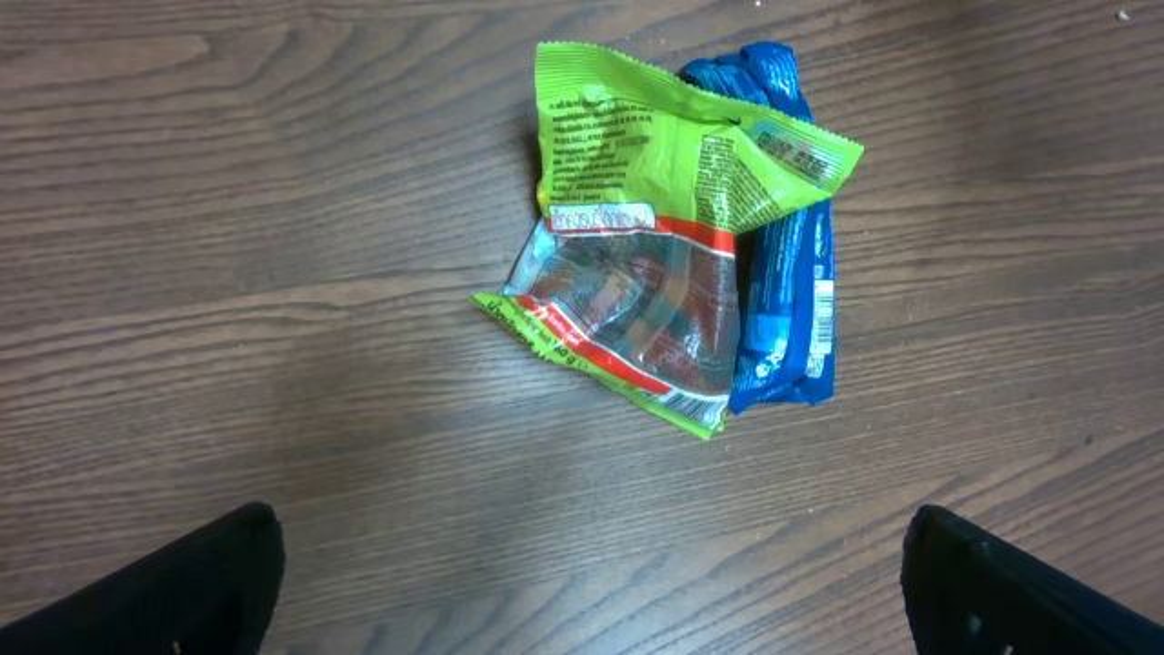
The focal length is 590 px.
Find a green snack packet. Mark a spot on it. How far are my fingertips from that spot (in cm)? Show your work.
Where the fingertips would meet: pixel (579, 538), depth ≈ 9.5 cm
Green snack packet: pixel (681, 164), depth ≈ 24.6 cm
Ahead = object depth - fingertip depth = 24.6 - 9.5 = 15.1 cm
Right of the fingertips ≈ 4.1 cm
Down from the fingertips ≈ -10.3 cm
Distance = √(ahead² + right² + down²) = √(15.1² + 4.1² + (-10.3)²) = 18.7 cm
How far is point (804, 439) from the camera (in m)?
0.32
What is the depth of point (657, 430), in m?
0.30
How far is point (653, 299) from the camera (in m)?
0.27
